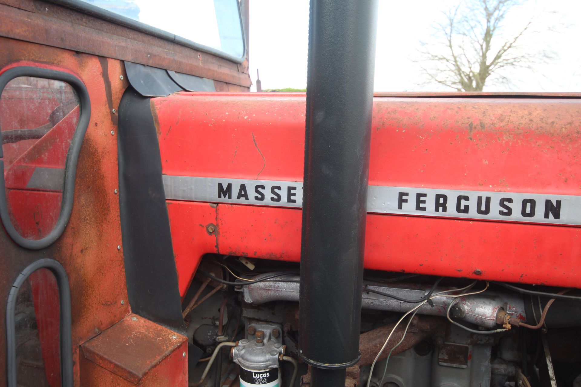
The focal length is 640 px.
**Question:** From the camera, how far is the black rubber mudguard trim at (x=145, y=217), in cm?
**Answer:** About 122.5 centimeters from the camera.

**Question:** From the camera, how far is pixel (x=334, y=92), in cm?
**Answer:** About 97.8 centimeters from the camera.

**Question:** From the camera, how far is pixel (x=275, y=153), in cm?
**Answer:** About 117.9 centimeters from the camera.

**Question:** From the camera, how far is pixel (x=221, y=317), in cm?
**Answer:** About 135.4 centimeters from the camera.

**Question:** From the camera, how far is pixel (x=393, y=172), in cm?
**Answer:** About 112.8 centimeters from the camera.

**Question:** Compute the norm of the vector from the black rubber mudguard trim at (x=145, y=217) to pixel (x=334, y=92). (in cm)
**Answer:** I get 47.1 centimeters.

